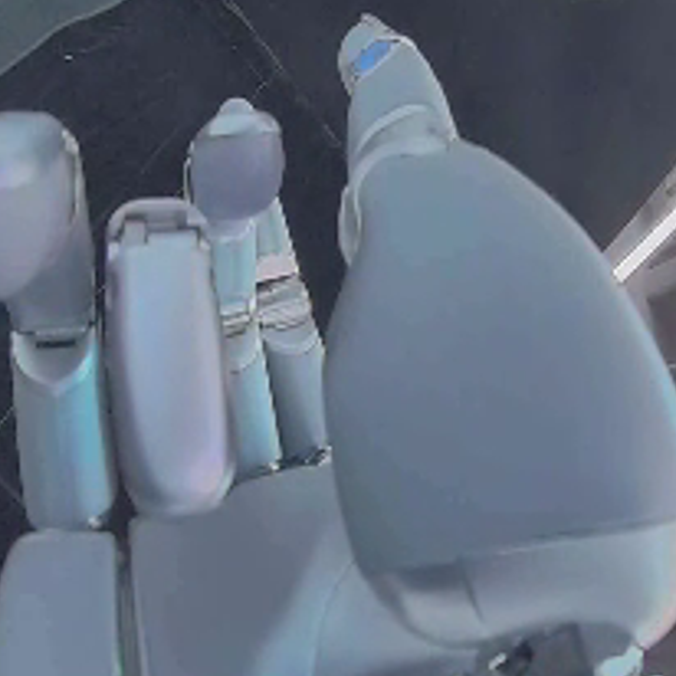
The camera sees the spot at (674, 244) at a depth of 2.211m.
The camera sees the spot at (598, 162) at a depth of 0.957m.
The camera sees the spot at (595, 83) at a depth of 0.836m.
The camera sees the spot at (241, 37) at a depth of 0.745m.
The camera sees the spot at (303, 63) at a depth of 0.785m.
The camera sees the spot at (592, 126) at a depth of 0.897m.
